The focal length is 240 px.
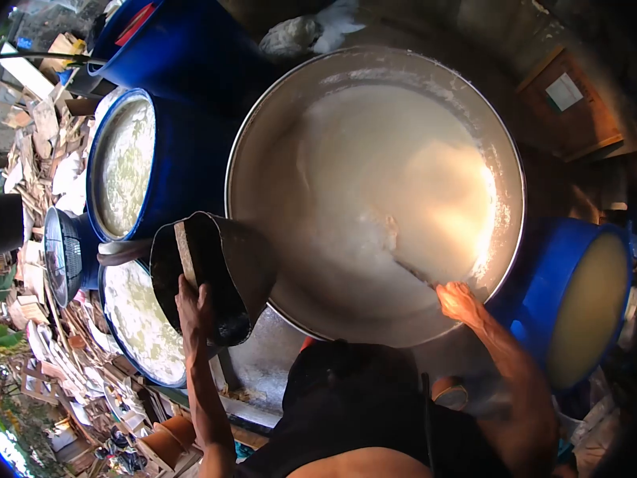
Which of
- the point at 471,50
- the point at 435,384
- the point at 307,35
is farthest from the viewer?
the point at 435,384

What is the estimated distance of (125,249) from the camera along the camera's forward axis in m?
0.570

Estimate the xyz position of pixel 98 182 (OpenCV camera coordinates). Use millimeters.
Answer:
(-953, -248, 713)

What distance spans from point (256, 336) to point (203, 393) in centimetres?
133.2

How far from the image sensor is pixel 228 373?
1.564 m

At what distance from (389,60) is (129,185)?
91.9 centimetres

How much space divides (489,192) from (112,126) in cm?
145.1

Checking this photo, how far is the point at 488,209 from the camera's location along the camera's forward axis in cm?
63.2

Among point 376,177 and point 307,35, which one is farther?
point 307,35

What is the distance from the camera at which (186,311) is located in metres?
0.396

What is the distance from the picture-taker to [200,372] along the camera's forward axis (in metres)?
0.369

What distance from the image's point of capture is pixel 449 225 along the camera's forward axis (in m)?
0.680

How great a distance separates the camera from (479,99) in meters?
0.447

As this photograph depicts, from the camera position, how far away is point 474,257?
65.5 centimetres

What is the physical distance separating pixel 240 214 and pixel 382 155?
468 millimetres

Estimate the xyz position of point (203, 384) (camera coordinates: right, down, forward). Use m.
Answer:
(-0.215, 0.276, 0.363)

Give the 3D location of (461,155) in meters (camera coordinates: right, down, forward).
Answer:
(0.458, -0.262, 0.643)

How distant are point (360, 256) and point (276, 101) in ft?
1.720

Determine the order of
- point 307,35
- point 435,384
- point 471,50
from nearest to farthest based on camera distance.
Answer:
point 471,50 < point 307,35 < point 435,384

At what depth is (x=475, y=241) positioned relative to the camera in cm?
65.6

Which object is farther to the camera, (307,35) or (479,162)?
(307,35)

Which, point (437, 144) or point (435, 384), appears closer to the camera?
point (437, 144)

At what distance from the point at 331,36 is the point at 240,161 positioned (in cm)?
112.6
